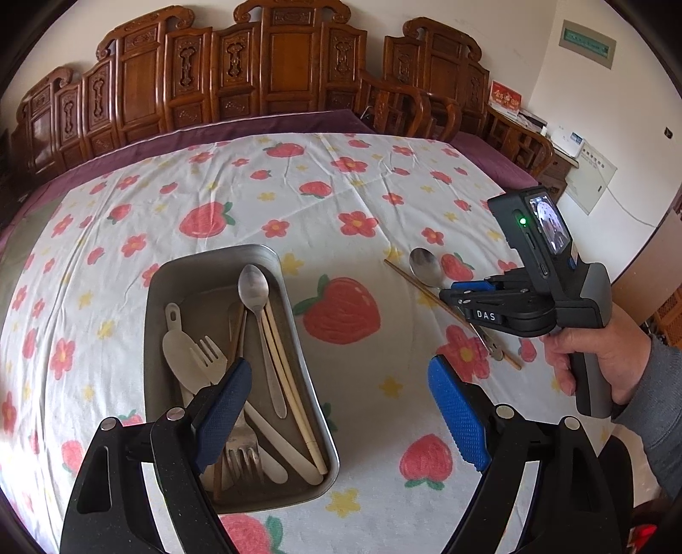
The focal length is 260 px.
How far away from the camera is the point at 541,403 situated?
0.216m

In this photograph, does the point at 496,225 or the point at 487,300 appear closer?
the point at 487,300

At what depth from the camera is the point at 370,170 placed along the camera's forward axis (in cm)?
45.1

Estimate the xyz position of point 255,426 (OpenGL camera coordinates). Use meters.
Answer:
(-0.067, -0.107, -0.179)

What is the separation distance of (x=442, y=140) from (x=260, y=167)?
65.3 cm

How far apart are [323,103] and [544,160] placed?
111.9cm

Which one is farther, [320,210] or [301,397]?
[320,210]

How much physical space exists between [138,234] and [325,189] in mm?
298

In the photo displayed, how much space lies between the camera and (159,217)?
1.039 feet

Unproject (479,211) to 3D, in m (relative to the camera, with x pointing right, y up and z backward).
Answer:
(0.261, 0.149, -0.429)

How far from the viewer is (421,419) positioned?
20.4cm

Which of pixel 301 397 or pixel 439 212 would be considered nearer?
pixel 301 397

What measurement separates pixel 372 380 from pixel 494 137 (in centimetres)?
160.4

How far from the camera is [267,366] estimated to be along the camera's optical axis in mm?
214

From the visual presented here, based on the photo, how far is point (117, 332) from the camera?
0.205 m

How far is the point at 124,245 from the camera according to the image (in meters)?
0.276

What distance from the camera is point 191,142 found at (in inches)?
28.72

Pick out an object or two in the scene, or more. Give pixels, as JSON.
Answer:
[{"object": "metal tray", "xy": [279, 298]}]
